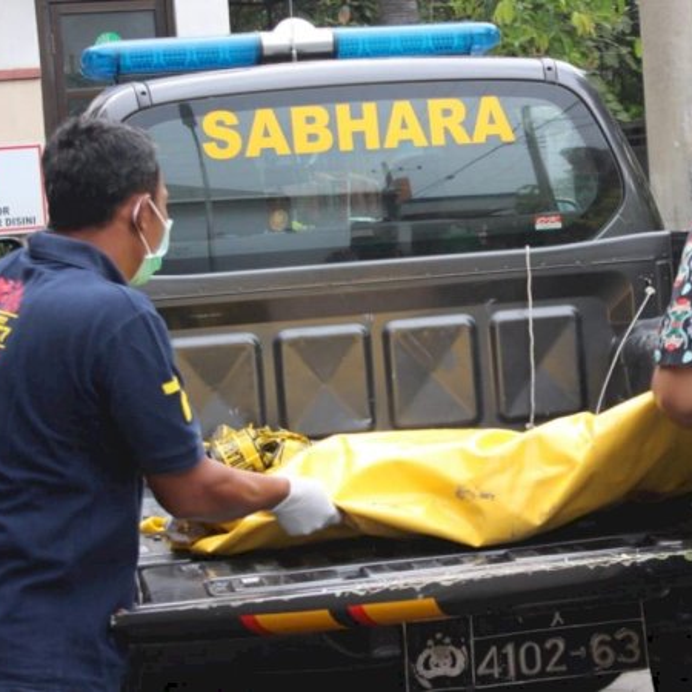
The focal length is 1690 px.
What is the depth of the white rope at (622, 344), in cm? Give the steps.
Endpoints: (652, 285), (594, 411)
Real size ~ 40.7 cm
Apparent size = sqrt((652 - 594)**2 + (411 - 285)**2) = 139 px
Depth = focal length * real size / apparent size = 1690 * 40.7 / 139 = 494.8 cm
